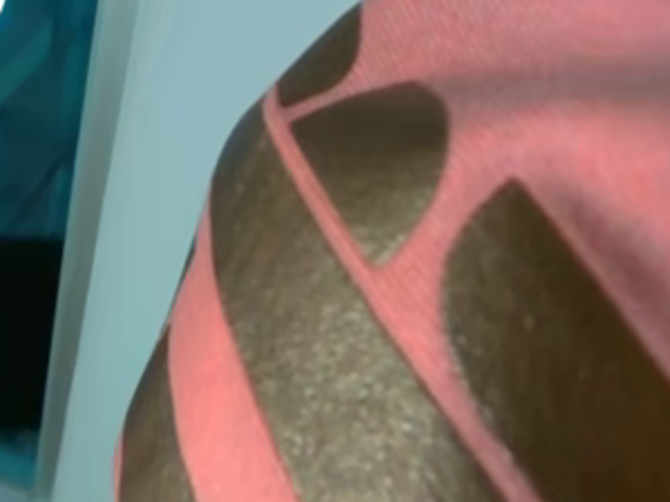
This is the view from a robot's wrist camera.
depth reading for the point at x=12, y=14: 33.2 cm
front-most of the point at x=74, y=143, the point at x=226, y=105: the point at x=226, y=105
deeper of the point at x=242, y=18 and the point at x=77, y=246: the point at x=77, y=246
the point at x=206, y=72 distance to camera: 28.9 cm
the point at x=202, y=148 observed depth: 31.2 cm
